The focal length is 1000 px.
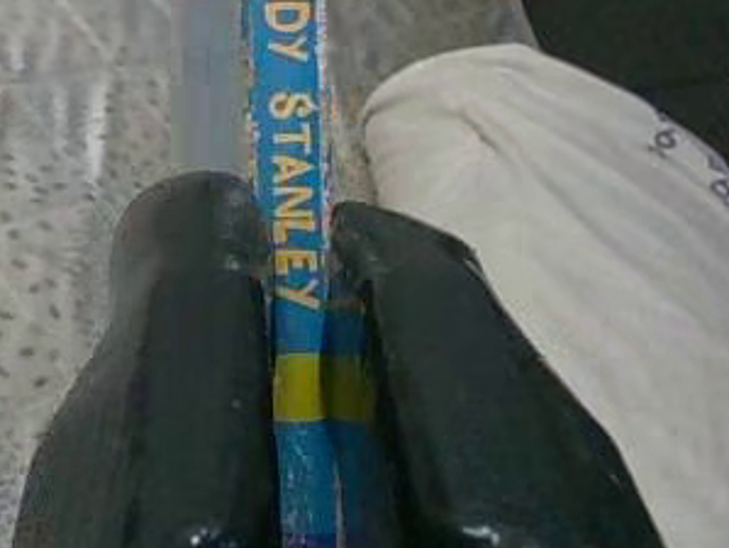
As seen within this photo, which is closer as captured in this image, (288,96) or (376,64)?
(288,96)

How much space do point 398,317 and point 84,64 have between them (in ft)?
2.130

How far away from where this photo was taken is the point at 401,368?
0.236 ft

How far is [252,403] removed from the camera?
0.067 m

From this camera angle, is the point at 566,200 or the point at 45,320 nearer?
the point at 45,320

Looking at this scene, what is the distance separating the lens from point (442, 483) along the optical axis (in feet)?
0.213

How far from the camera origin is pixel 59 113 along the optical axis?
2.063ft

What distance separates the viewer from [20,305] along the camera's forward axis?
0.522 m

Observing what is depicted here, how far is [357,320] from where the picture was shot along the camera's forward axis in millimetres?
80

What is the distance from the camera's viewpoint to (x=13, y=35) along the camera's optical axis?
64.5 cm

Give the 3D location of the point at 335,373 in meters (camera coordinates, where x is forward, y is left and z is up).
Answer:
(0.087, 0.003, -0.008)

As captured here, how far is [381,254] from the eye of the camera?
84 mm

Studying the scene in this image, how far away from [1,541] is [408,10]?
75.3 cm

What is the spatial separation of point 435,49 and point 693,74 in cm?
24.7

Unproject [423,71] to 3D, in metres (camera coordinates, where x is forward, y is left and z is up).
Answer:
(0.794, -0.046, 0.163)

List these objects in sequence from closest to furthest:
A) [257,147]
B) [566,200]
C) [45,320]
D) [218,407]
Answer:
[218,407] < [257,147] < [45,320] < [566,200]

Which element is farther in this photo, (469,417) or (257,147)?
(257,147)

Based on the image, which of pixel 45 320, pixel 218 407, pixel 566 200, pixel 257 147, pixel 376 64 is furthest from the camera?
pixel 376 64

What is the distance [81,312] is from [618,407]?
0.957 ft

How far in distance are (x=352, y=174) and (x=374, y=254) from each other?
71.7 centimetres

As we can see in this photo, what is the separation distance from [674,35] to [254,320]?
1024mm

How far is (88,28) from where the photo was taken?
2.305ft

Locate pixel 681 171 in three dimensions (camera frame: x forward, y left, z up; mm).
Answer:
(745, -225, 76)
